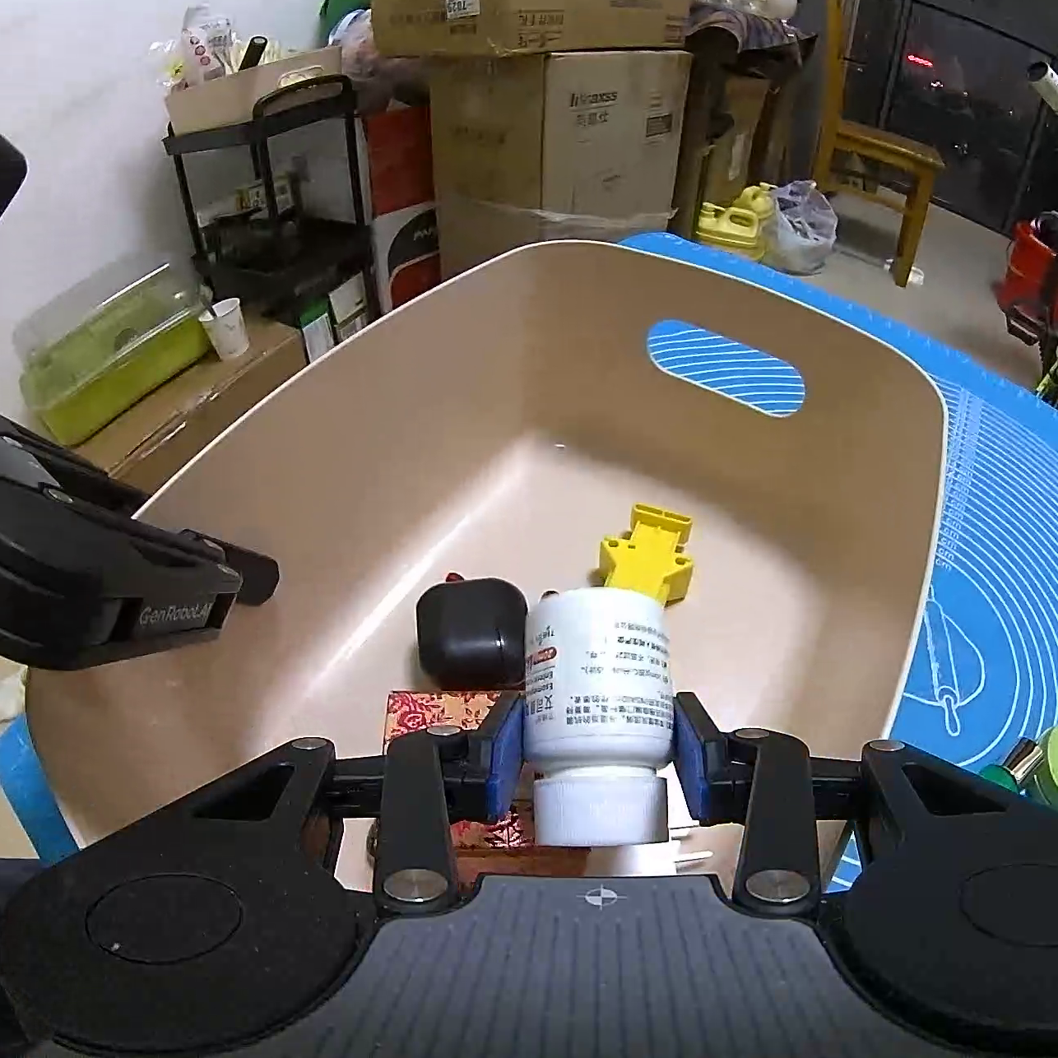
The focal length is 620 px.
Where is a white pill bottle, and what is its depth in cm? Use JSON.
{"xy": [596, 744], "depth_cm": 11.4}
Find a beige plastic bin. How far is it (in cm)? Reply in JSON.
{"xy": [491, 428], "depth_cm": 30.1}
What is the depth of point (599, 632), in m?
0.125
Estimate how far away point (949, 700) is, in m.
0.255
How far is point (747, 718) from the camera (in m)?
0.241
